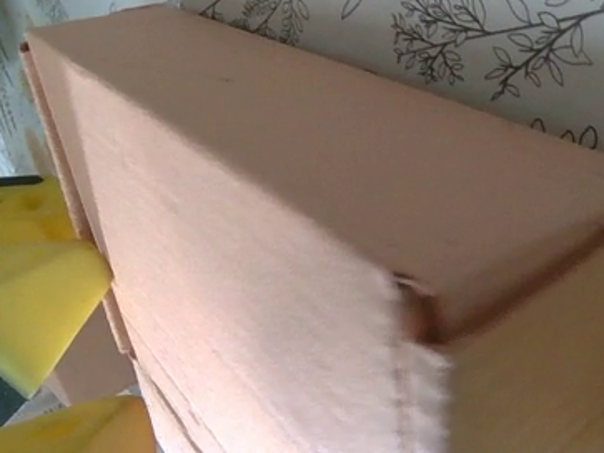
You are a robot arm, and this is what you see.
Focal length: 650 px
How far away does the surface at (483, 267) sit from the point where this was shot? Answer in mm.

67 mm or so.

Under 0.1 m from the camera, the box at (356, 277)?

yes

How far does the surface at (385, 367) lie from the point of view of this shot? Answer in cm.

7.5 cm or so.

